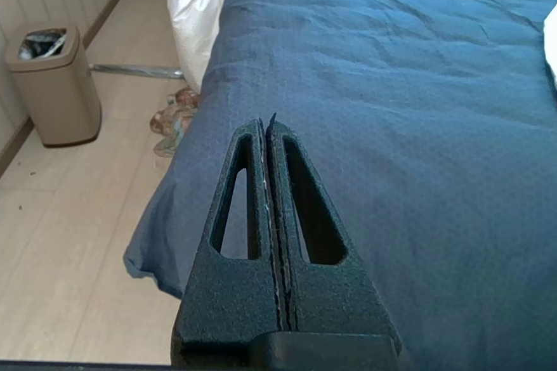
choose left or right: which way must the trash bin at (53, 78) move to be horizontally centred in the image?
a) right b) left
a
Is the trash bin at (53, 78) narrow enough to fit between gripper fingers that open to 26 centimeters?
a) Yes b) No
a
